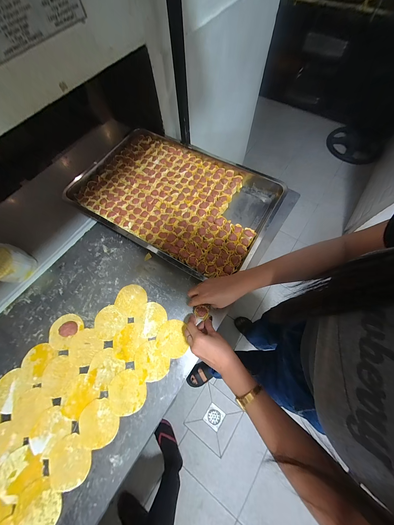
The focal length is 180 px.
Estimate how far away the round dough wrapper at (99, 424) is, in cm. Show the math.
Endpoints: (97, 398), (97, 449)
Actual span ≈ 10.7 cm
Span in pixels = 449 − 398 = 51 px
Distance from the camera = focal length × actual span / span in pixels = 180 × 10.7 / 51 = 37.8 cm
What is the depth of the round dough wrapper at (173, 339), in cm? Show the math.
Endpoints: (172, 319), (172, 359)
Actual span ≈ 9.8 cm
Span in pixels = 359 − 319 = 40 px
Distance from the camera = focal length × actual span / span in pixels = 180 × 9.8 / 40 = 44.1 cm
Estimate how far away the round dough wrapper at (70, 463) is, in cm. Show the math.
Endpoints: (70, 434), (70, 491)
Actual span ≈ 11.2 cm
Span in pixels = 491 − 434 = 57 px
Distance from the camera = focal length × actual span / span in pixels = 180 × 11.2 / 57 = 35.4 cm
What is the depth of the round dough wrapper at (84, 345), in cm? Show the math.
Endpoints: (94, 329), (70, 359)
Actual span ≈ 9.4 cm
Span in pixels = √((94 − 70)² + (359 − 329)²) = 38 px
Distance from the camera = focal length × actual span / span in pixels = 180 × 9.4 / 38 = 44.5 cm
